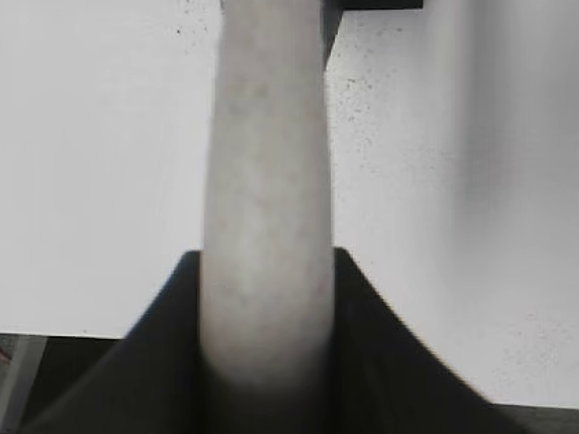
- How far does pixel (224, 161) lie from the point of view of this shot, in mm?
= 87
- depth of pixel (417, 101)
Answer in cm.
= 27.0
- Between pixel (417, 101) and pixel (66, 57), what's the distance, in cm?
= 14.8
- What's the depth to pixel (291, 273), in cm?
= 8.6
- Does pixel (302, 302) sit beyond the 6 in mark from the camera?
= no
